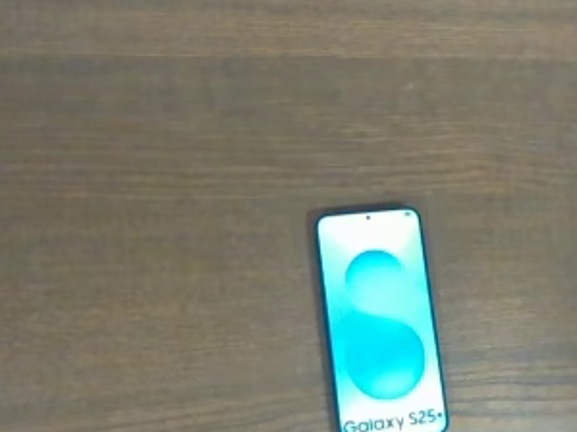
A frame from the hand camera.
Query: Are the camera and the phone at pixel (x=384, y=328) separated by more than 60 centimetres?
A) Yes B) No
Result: B
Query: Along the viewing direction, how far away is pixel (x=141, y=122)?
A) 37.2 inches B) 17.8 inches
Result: B
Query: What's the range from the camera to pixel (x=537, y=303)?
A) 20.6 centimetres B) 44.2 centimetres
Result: B
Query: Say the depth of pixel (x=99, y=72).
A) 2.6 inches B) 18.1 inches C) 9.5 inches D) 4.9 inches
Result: B
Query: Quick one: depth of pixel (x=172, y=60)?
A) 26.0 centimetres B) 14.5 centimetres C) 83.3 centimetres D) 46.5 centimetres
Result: D
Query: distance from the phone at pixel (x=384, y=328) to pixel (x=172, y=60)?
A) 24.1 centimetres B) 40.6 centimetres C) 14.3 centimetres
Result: A
